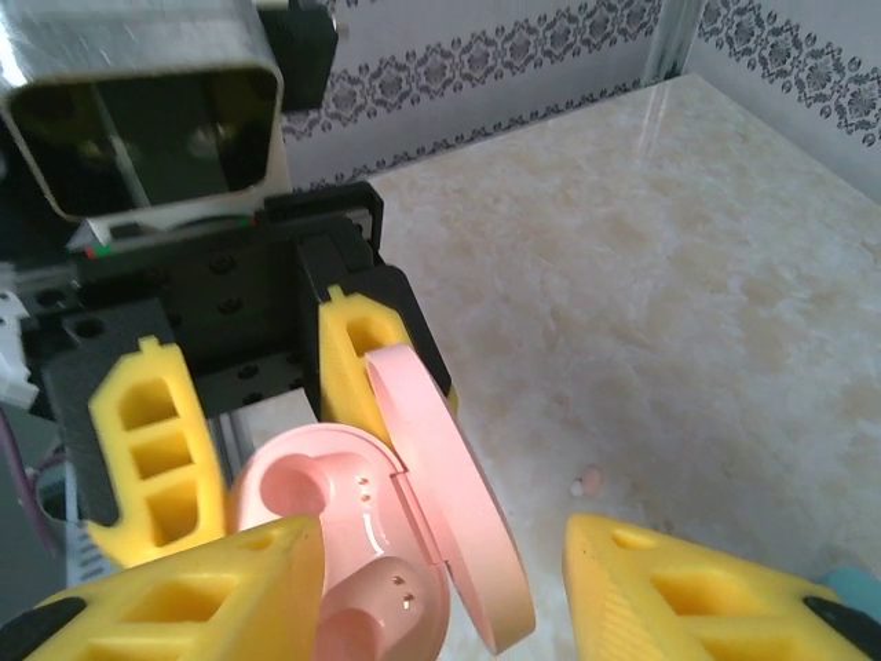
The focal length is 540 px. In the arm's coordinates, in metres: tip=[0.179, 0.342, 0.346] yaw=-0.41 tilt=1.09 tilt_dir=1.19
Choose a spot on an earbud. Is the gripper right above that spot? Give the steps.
Earbud: pixel (589, 482)
Where the gripper would land: (444, 541)
Error right in the picture ≈ 0.100 m
Error up in the picture ≈ 0.139 m
Picture right, in the arm's axes = (cos(yaw), sin(yaw)) = (cos(-0.41), sin(-0.41)) = (0.917, -0.399)
Picture up, in the arm's axes = (-sin(yaw), cos(yaw)) = (0.399, 0.917)
Move = error right * picture right + error up * picture up = 0.100 * (0.917, -0.399) + 0.139 * (0.399, 0.917) = (0.147, 0.088) m
Goal = tip + move = (0.179, 0.342) + (0.147, 0.088) = (0.326, 0.430) m
Distance to move = sqrt(0.147^2 + 0.088^2) = 0.171 m
Lined up (within 0.02 m)? 0.171 >= 0.02, so no
